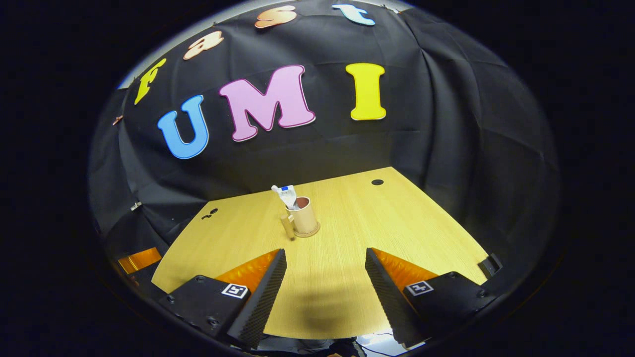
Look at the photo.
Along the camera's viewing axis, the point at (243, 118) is 0.565 meters out.
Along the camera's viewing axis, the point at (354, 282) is 0.275 meters out.
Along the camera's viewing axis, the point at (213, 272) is 0.324 meters out.
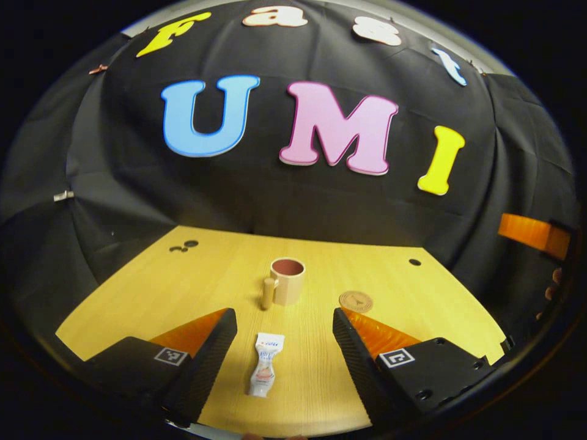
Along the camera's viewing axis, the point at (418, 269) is 0.593 meters out.
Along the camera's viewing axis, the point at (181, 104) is 0.444 meters out.
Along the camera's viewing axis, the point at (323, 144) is 0.535 meters out.
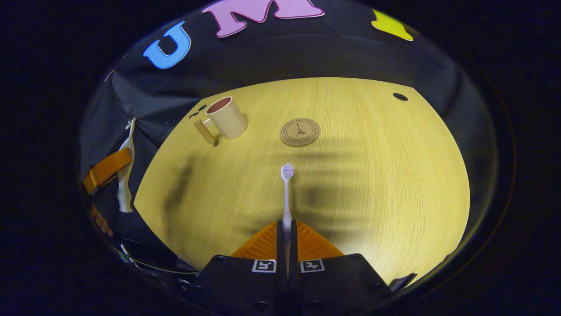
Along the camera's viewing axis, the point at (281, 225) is 0.129 meters out.
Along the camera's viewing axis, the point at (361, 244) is 0.147 meters out.
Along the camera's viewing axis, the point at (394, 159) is 0.205 meters out.
